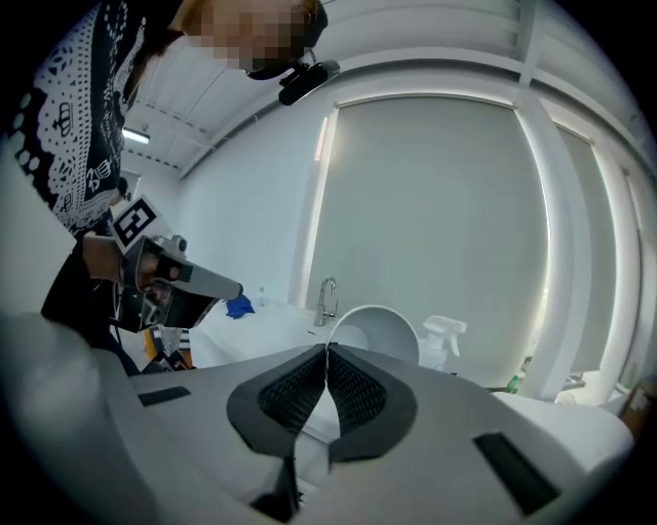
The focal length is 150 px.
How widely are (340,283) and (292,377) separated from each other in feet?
2.97

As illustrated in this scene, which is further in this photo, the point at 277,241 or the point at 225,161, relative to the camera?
the point at 225,161

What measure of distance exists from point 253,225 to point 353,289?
907 mm

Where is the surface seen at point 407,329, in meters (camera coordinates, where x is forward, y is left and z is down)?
(0.115, -0.066, 0.052)

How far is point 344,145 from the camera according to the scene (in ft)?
3.32

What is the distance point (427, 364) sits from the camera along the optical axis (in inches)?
8.88

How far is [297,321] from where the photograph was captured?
78.0cm

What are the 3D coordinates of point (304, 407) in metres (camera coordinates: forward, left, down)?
(0.074, 0.015, 0.086)

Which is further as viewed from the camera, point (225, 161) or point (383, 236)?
point (225, 161)

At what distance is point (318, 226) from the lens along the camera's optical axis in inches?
41.67

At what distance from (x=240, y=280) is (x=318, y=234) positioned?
728 mm

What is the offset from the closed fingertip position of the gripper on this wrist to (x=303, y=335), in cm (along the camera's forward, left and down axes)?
(57.8, 11.3, 27.1)

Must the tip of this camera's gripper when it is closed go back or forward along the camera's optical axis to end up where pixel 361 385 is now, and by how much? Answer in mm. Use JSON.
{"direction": "back", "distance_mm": 42}

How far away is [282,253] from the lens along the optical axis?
957 mm

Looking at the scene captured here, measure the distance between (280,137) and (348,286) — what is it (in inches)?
55.33

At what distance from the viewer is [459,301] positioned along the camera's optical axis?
67.7 centimetres

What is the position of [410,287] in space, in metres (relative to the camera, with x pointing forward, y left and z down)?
(0.795, -0.455, 0.114)

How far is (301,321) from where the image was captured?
777 mm

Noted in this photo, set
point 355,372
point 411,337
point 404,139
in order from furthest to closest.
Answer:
point 404,139, point 411,337, point 355,372

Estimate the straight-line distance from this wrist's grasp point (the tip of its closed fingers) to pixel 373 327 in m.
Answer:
0.05

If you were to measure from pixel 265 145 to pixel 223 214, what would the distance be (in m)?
0.82

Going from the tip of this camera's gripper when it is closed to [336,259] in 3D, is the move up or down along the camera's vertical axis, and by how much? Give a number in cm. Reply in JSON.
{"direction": "up", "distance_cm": 10.0}

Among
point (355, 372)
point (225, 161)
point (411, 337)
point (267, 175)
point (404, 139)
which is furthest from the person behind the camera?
point (225, 161)

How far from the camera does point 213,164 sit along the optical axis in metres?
1.75

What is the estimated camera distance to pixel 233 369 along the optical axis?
60 mm

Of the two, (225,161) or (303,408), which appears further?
(225,161)

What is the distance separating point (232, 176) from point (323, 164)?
1.09 meters
